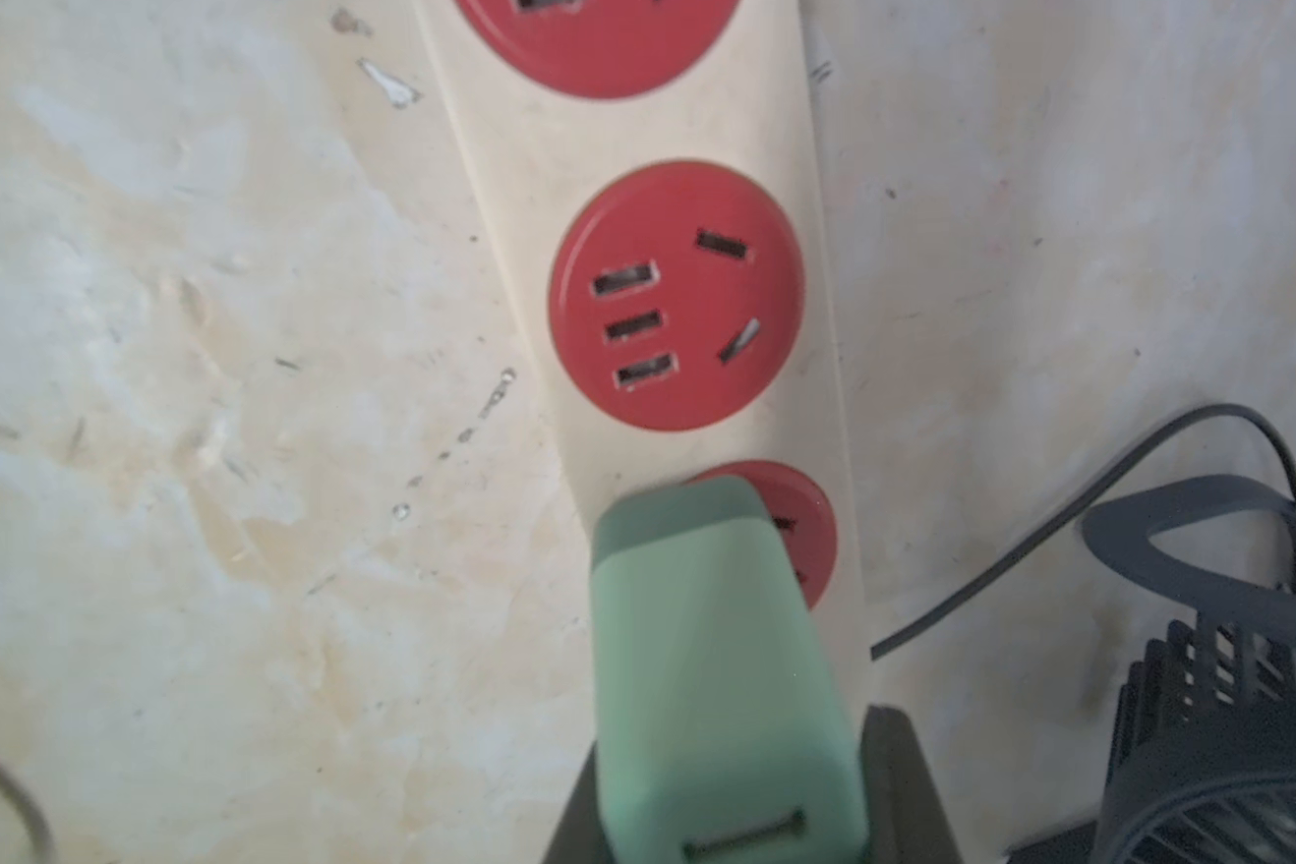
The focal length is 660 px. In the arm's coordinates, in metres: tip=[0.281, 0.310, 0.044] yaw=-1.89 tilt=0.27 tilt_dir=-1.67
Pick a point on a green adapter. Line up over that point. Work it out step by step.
Green adapter: at (714, 672)
Spot straight below the gripper: (640, 551)
Offset right in the picture ~ -0.002 m
Offset up in the picture ~ 0.028 m (as if seen from straight overhead; perspective puts the point's pixel below the landing spot)
Picture right, in the arm's axes = (cos(yaw), sin(yaw)) = (cos(-1.89), sin(-1.89)) = (-0.314, -0.949)
Picture up, in the arm's axes = (-sin(yaw), cos(yaw)) = (0.949, -0.314)
Move = offset right * picture right + offset up * picture up = -0.002 * (-0.314, -0.949) + 0.028 * (0.949, -0.314) = (0.027, -0.007) m
Goal = tip + move = (0.281, 0.310) + (0.027, -0.007) = (0.308, 0.303) m
Distance to move = sqrt(0.027**2 + (-0.007)**2) = 0.028 m
Lined up before the move (within 0.02 m)? 0.028 >= 0.02, so no
